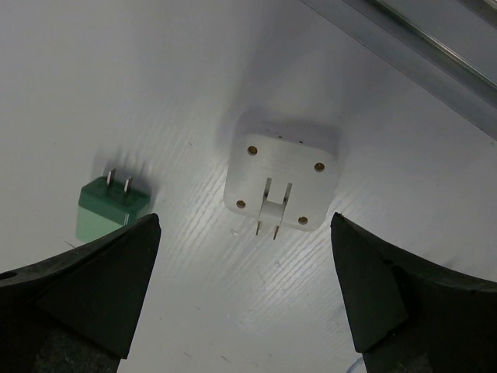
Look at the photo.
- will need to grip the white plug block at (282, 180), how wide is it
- 6.4 centimeters.
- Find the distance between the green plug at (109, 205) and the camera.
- 19.8 centimeters.
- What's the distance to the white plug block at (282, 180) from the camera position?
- 18.2 centimeters.
